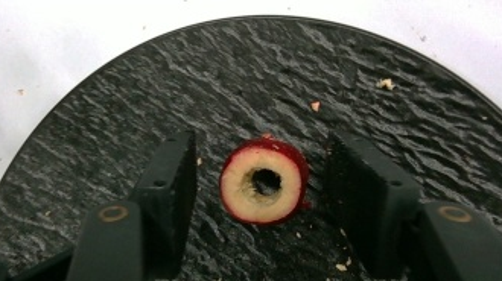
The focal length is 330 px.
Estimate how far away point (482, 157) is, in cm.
10.6
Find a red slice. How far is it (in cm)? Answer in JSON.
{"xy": [265, 173], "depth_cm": 11.2}
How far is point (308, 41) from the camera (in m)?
0.122
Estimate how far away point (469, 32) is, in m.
0.134
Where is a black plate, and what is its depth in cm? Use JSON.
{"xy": [224, 79], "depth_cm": 12.9}
